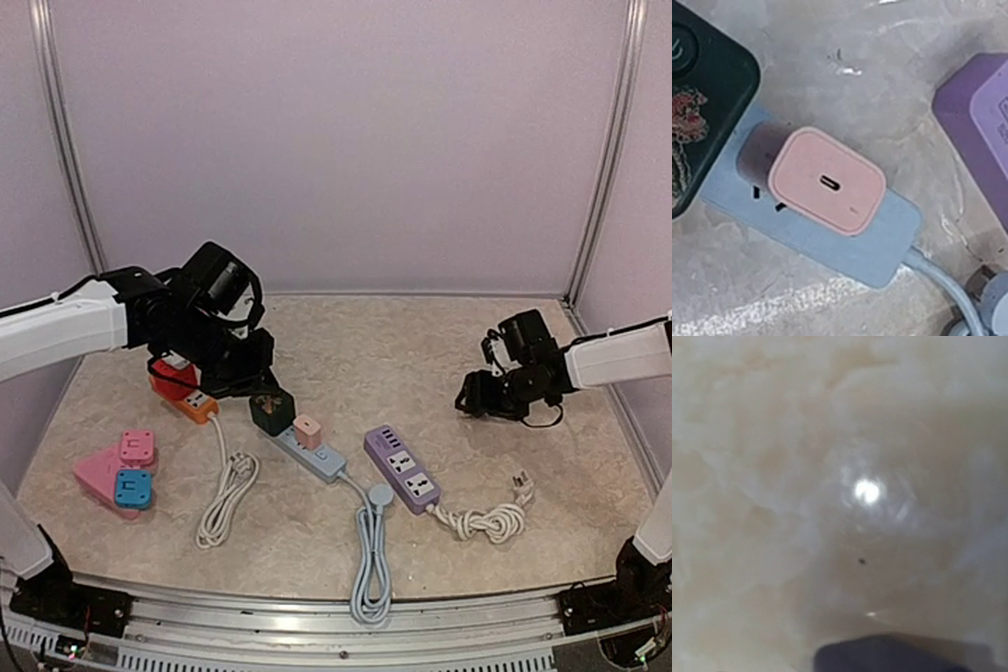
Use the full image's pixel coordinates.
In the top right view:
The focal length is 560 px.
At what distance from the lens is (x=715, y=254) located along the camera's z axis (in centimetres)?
24.9

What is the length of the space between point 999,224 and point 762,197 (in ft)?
0.515

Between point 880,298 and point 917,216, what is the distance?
58mm

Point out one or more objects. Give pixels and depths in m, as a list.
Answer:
- plug [824, 179]: 0.191 m
- strip [886, 235]: 0.255 m

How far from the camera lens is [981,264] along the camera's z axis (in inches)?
12.53

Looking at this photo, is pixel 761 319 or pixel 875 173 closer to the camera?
pixel 875 173

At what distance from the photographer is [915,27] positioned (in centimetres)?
27.5

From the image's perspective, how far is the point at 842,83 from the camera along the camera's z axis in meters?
0.263

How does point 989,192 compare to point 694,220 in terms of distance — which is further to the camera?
point 989,192

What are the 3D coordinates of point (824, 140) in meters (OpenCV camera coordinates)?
(-0.005, -0.009, 0.188)

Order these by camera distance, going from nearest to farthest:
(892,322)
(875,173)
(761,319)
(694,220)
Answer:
(875,173) → (694,220) → (761,319) → (892,322)

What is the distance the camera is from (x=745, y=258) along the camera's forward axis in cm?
25.6

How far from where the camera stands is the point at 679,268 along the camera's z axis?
0.243 metres

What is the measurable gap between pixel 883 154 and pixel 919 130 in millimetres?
24

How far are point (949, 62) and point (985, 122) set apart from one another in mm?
43

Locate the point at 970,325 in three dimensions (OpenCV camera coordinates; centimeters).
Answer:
(7.1, 8.8, 29.6)

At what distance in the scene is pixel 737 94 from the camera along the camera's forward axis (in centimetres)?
15.7

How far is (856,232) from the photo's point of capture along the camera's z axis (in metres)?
0.199
